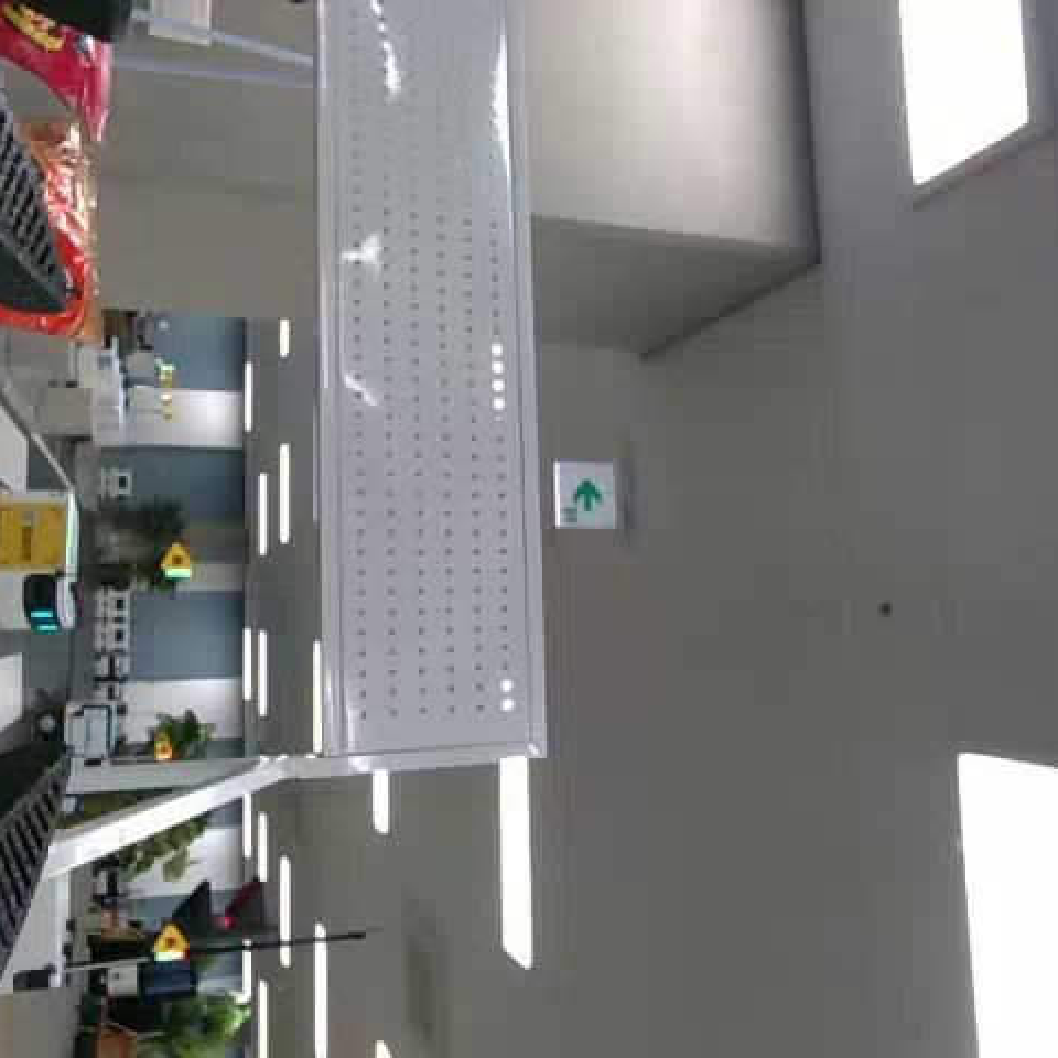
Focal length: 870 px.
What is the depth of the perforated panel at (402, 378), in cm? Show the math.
True size: about 18.9 cm
Endpoints: (320, 380), (534, 376)
Size in the image = sqrt((534 - 320)^2 + (380 - 376)^2) = 214 px
Depth = focal length * true size / size in the image = 870 * 18.9 / 214 = 76.8 cm
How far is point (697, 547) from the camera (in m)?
2.51
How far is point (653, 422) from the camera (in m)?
2.75
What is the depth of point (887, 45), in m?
1.89
